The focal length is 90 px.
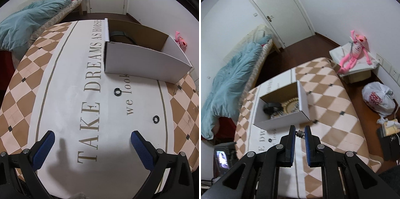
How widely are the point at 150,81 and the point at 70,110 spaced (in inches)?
6.46

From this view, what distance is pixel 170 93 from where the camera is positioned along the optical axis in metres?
0.16

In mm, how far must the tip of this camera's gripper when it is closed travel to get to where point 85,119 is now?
19

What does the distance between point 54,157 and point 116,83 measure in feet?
0.54

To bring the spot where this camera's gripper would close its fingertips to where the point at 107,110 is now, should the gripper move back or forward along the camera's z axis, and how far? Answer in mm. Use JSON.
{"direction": "forward", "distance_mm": 18}

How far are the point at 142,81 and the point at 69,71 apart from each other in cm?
14.7

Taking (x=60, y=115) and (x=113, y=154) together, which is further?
(x=60, y=115)

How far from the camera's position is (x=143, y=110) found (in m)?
0.15

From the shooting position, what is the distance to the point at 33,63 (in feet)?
0.63

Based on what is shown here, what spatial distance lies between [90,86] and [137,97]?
0.09 metres

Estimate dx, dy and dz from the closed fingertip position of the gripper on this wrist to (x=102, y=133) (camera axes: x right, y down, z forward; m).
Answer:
(0.015, 0.009, 0.004)

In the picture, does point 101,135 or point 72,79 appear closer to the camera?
point 101,135

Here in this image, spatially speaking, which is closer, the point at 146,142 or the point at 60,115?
the point at 146,142

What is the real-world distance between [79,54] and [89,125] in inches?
6.19

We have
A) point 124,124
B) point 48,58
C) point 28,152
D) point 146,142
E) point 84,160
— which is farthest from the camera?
point 48,58

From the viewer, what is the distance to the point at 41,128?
13.0cm

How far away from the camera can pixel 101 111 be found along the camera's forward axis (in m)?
0.15

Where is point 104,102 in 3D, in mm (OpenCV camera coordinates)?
(8, 5, 152)

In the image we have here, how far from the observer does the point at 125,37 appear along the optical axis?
0.20m

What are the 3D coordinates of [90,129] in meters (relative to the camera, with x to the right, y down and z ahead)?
(-0.013, 0.044, 0.134)

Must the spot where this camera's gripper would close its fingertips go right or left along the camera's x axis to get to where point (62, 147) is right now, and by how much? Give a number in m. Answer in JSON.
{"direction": "left", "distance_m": 0.044}

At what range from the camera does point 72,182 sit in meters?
0.10

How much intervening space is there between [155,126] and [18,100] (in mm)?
278

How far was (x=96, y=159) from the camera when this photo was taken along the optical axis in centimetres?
11.6

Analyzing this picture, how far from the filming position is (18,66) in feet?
0.63

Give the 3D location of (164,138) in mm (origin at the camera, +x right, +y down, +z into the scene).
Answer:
(117, 67, 127)

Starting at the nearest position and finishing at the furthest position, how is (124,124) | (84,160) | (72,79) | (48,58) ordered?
(84,160) < (124,124) < (72,79) < (48,58)
